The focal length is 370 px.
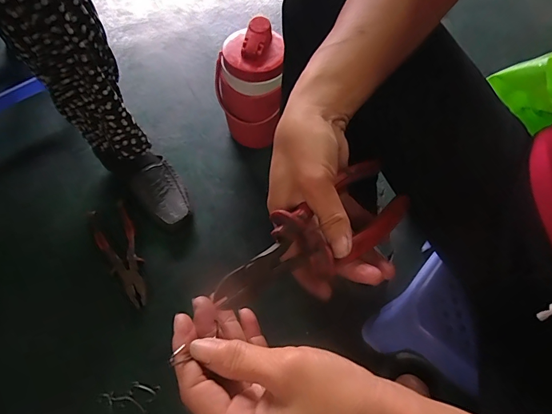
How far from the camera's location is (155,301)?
0.599 m

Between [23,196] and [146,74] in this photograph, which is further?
[146,74]

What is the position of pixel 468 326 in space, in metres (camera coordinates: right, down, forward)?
(0.241, 0.149, 0.458)

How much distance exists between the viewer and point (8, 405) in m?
0.527

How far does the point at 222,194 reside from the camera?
2.287 ft

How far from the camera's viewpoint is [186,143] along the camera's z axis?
0.754m

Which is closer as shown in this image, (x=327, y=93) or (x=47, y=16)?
(x=327, y=93)

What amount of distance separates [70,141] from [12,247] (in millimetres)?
226

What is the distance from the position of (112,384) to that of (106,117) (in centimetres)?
39.0

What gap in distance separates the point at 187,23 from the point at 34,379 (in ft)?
2.650

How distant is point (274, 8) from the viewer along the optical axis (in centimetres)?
95.7

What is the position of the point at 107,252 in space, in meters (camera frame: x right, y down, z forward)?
(-0.288, 0.078, 0.635)

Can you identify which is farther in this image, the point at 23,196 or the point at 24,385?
the point at 23,196

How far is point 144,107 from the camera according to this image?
782 millimetres

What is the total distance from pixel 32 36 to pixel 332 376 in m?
0.484

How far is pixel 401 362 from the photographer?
20.46 inches

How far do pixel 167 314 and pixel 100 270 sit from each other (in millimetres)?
138

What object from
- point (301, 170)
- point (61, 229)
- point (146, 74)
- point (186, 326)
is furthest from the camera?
point (146, 74)

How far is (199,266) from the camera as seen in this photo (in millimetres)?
629

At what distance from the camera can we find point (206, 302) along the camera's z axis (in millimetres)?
233

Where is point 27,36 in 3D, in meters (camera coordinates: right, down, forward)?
(-0.287, -0.198, 0.427)

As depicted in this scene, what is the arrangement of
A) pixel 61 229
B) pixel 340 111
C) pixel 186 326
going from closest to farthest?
1. pixel 186 326
2. pixel 340 111
3. pixel 61 229

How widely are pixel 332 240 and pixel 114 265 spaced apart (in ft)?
1.622
